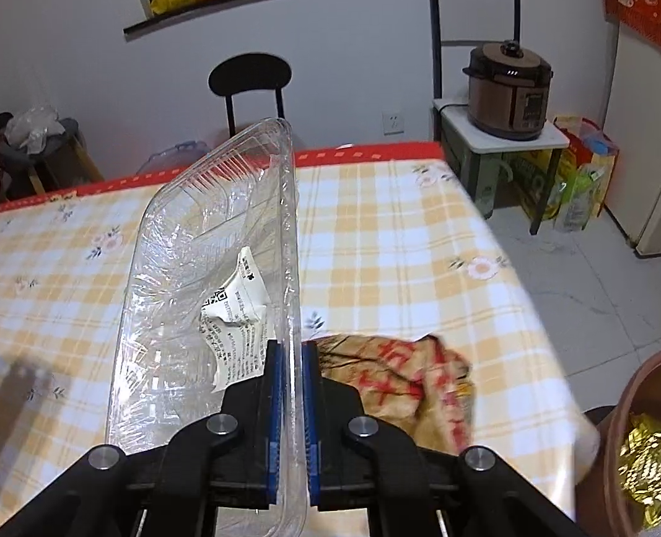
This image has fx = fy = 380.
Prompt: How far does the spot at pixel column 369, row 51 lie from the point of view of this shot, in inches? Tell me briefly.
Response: It's 46.2 in away.

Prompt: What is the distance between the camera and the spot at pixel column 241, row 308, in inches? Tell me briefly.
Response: 5.7 in, roughly.

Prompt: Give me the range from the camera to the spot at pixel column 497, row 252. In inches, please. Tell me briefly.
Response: Approximately 14.3 in.

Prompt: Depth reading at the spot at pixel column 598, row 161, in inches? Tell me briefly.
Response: That's 46.7 in.

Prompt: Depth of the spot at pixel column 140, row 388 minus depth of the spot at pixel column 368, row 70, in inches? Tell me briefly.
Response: Around -42.1 in, I think.

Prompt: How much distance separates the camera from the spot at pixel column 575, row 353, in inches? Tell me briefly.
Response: The depth is 40.1 in.

